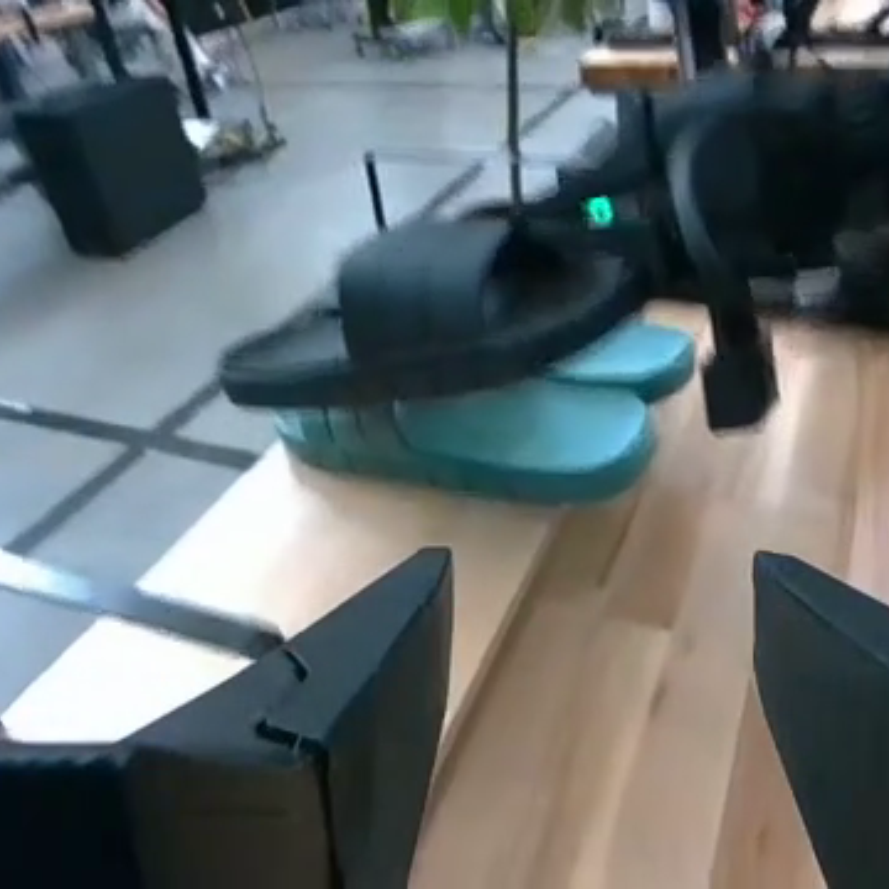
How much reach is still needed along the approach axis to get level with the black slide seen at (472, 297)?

24.8 centimeters.

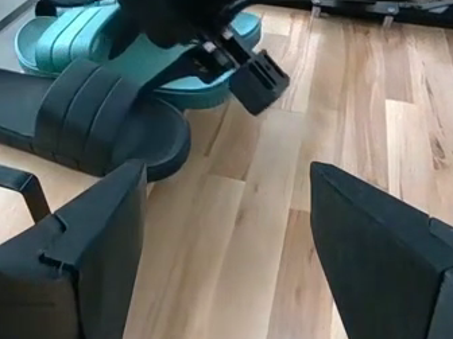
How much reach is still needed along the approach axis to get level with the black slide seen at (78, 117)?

24.0 centimeters.

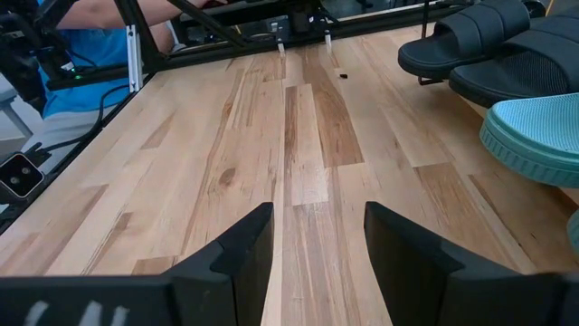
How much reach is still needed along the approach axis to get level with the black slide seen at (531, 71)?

17.6 centimeters.

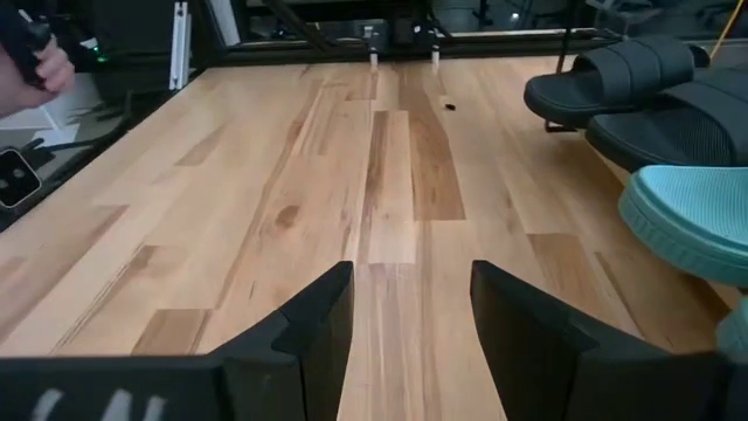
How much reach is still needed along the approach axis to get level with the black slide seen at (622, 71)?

24.3 centimeters.

